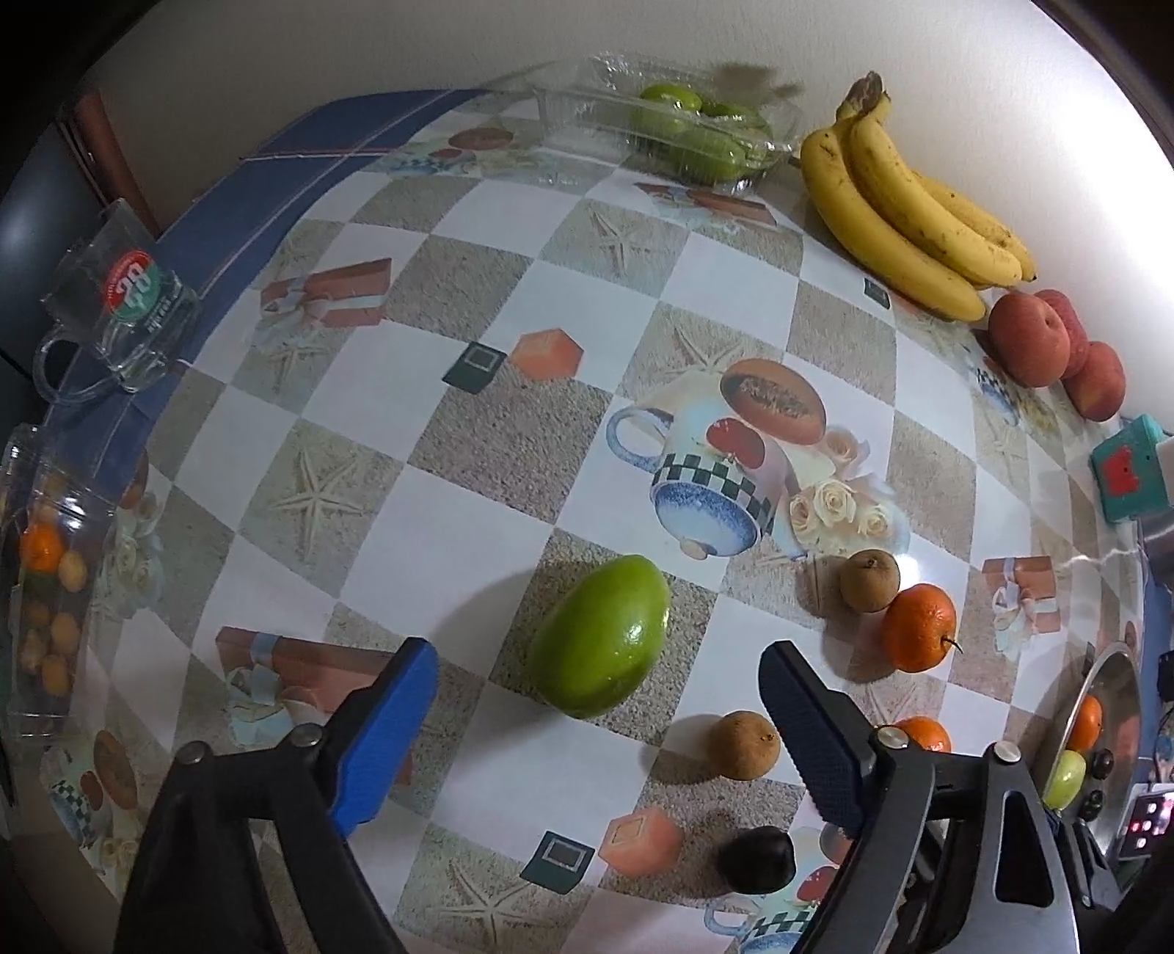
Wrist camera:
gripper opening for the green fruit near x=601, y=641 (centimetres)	3.4
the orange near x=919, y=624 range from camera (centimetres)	13.6
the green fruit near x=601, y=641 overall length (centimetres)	5.3
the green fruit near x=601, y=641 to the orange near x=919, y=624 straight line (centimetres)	12.2
